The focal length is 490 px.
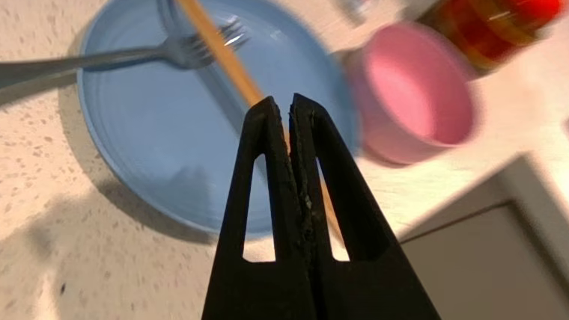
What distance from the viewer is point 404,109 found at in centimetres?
43.6

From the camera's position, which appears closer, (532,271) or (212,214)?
(212,214)

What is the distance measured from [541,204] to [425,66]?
0.213 metres

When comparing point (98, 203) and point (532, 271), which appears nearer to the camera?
point (98, 203)

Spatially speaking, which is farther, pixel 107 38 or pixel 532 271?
pixel 532 271

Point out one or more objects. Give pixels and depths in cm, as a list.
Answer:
- red-lidded jar [498, 8]: 42.1 cm

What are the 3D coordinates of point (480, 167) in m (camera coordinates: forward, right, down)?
(0.466, 0.182, 0.007)

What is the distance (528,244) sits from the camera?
0.568 m

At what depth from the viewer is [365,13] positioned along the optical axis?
0.465 metres

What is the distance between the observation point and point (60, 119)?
29.1 centimetres

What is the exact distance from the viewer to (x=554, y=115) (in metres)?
0.566

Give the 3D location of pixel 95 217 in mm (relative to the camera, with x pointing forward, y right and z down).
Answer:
(277, -112, 34)

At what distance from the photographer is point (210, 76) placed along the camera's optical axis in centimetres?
35.6

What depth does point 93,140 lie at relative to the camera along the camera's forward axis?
26.8 cm

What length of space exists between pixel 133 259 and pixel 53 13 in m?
0.181

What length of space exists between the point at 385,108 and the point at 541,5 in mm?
181

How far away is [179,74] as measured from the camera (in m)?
0.344

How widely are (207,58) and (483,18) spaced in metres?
0.250
